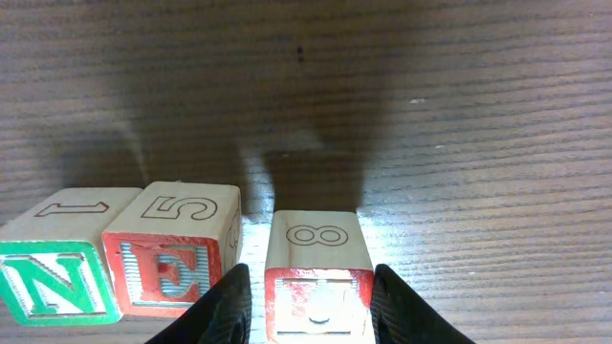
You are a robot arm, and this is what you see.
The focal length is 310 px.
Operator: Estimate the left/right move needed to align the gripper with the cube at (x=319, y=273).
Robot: 4 millimeters right.
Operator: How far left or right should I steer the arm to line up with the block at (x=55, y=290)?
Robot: 68 millimeters left.
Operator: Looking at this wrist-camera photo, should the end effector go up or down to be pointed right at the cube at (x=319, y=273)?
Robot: Up.
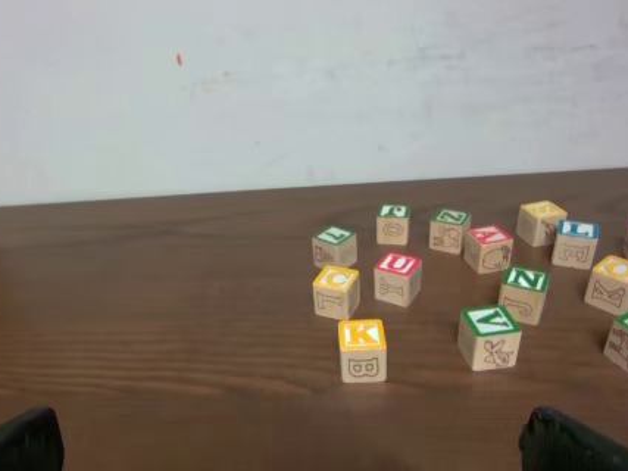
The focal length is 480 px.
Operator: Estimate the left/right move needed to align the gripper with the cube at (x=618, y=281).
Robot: 237 millimeters right.
